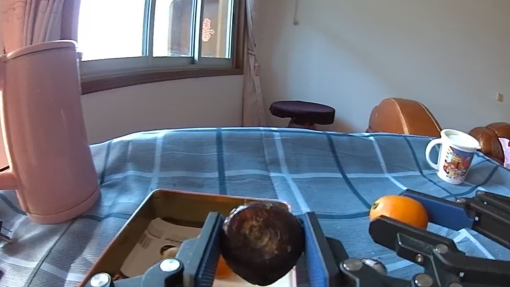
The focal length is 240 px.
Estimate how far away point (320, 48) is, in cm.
228.3
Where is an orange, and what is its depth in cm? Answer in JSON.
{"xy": [398, 211], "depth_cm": 12.6}
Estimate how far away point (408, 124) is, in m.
1.201
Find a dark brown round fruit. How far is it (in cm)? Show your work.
Position in the image: (263, 249)
Opposite edges: (232, 209), (289, 271)
Size in the image = √((289 − 232)² + (271 − 209)²) = 84 px
True size ≈ 3.8 cm
Distance from the camera = focal length × true size ÷ size in the image = 240 × 3.8 ÷ 84 = 10.9 cm
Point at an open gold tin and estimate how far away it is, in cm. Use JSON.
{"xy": [173, 199], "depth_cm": 25.1}
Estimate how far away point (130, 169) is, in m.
0.349
